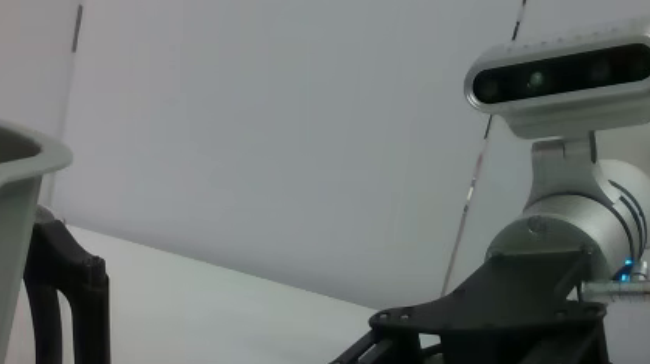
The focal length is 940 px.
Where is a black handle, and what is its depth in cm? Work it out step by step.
Location: (58, 267)
Opposite edges: (33, 324), (109, 319)
Size in the image = sqrt((109 - 33)^2 + (324 - 319)^2) = 76 px
Physical size: about 4.0 cm
Depth = focal length * physical size / size in the image = 940 * 4.0 / 76 = 49.5 cm
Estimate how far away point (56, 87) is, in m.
0.880
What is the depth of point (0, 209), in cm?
25.6
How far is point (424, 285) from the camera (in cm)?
87.5
